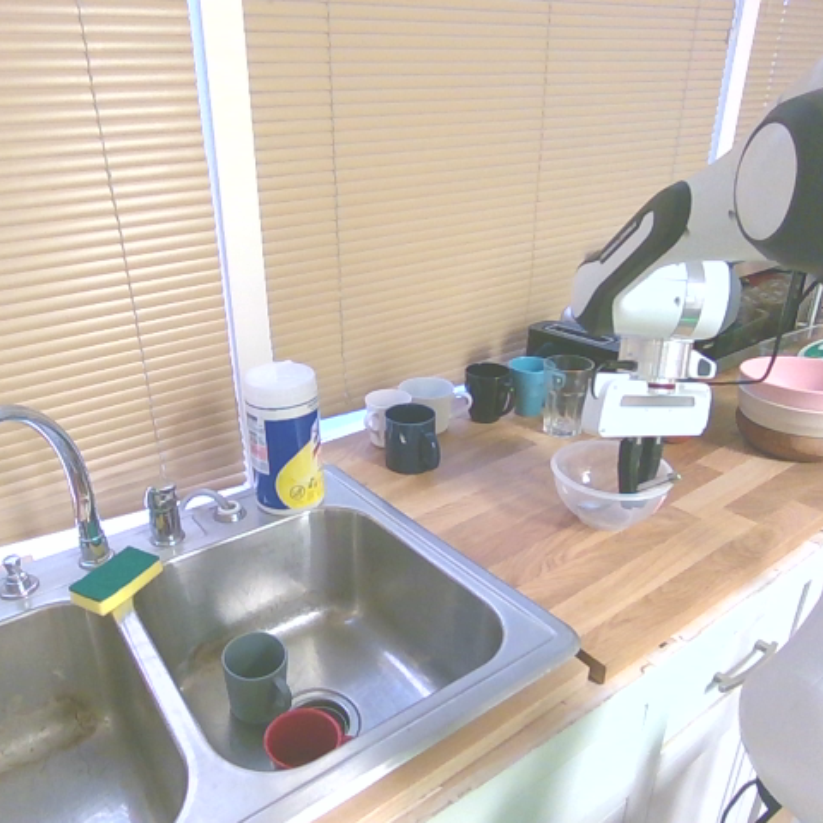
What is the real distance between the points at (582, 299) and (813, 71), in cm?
33.3
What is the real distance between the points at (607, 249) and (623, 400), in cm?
21.8
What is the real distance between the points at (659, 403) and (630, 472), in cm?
9.7
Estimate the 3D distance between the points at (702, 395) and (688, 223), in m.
0.38
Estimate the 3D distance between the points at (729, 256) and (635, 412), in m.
0.30
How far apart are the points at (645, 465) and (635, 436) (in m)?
0.06
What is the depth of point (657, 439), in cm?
89.2
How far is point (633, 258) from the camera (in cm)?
66.5
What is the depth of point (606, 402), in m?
0.84
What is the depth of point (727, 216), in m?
0.56
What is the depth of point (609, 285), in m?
0.72
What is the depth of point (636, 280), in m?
0.69
